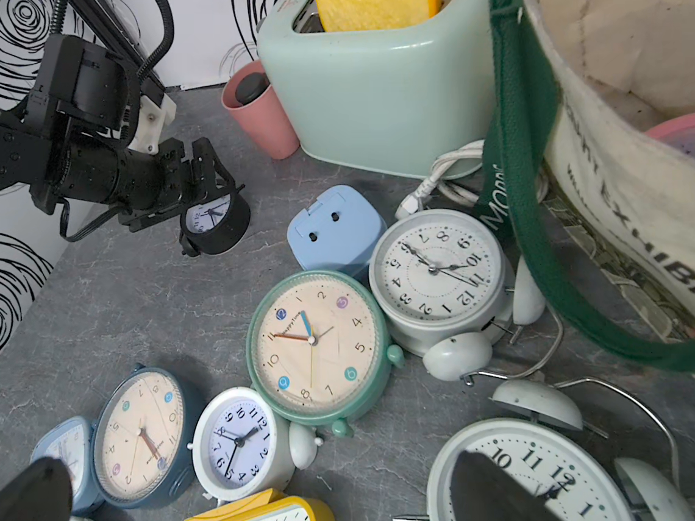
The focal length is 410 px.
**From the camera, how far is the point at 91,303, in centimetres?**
54.7

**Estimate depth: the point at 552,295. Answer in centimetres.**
27.9

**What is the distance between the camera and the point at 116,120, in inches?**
12.6

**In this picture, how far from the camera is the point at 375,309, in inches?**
13.8

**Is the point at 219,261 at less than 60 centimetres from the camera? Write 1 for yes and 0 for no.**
1

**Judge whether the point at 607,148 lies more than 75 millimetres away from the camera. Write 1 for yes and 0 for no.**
1

